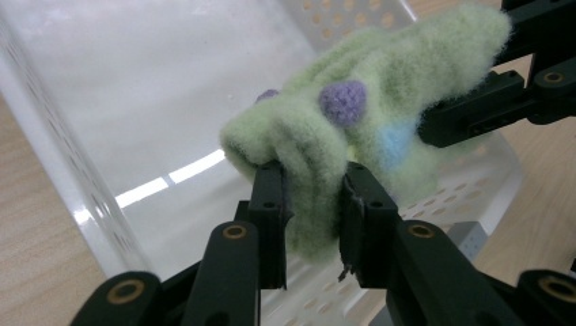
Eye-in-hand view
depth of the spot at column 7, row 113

0.157 metres.

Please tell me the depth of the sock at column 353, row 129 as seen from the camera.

0.092 metres.

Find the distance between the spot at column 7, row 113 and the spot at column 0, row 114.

0.003 metres.

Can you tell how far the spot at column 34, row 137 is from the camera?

0.092 metres.

